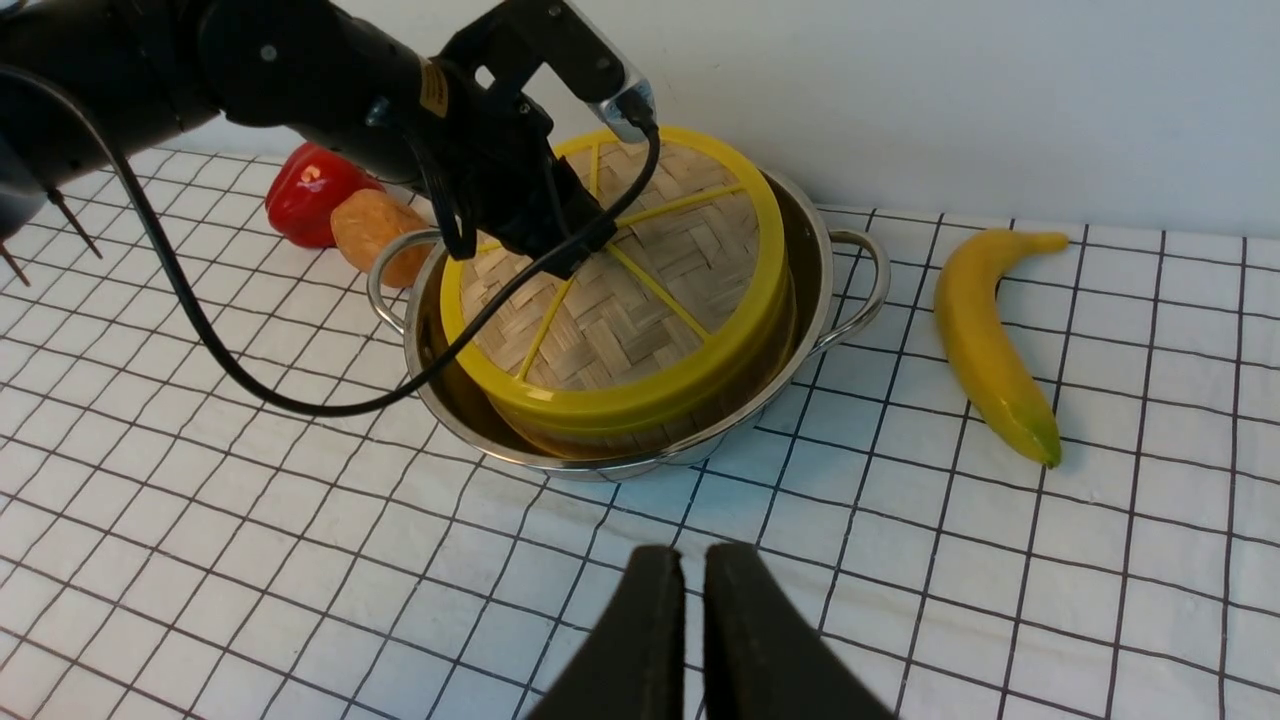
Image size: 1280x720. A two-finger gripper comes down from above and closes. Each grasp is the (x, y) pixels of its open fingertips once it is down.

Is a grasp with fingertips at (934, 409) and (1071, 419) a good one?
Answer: No

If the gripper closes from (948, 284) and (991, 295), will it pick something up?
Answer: No

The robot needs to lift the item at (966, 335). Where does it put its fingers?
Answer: [[917, 331], [1020, 338]]

